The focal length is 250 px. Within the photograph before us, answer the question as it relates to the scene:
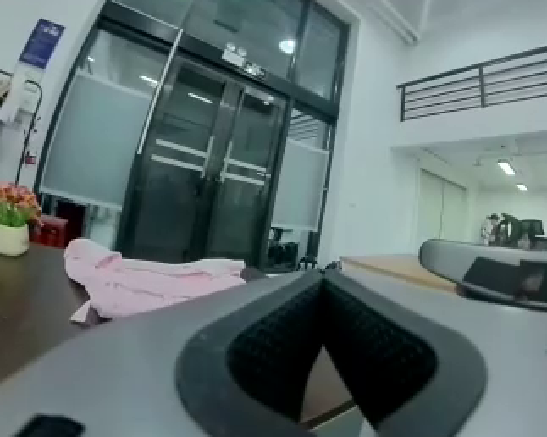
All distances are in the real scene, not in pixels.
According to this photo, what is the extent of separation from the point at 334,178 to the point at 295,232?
98.8 cm

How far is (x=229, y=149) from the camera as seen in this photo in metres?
3.03

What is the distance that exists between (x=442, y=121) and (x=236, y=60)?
10.795ft

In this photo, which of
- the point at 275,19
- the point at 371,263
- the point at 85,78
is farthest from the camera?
the point at 275,19

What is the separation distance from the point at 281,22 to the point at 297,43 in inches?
15.79

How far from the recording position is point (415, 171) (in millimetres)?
4599

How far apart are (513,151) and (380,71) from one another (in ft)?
9.65

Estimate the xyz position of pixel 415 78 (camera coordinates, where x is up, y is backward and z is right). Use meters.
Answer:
(2.504, -3.783, 2.635)

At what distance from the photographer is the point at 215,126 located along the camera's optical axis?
9.494 feet

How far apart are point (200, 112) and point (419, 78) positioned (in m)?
3.86

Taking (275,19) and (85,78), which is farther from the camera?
(275,19)

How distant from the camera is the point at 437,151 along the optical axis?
4.18 metres

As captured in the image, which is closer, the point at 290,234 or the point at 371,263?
the point at 371,263

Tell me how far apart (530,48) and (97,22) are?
5777mm

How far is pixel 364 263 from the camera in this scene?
1.66 m

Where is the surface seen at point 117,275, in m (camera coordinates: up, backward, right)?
(-0.179, -0.723, -0.444)

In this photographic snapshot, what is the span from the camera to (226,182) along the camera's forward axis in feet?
10.11

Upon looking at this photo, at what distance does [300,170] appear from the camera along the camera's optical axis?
143.28 inches

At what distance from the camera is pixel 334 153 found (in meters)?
3.76

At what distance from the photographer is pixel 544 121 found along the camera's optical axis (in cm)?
203.4

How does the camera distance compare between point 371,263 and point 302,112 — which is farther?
point 302,112

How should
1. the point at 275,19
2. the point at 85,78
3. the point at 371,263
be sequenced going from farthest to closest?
the point at 275,19 → the point at 85,78 → the point at 371,263

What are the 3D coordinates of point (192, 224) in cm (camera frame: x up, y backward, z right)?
(-8.6, -297.2, -91.9)
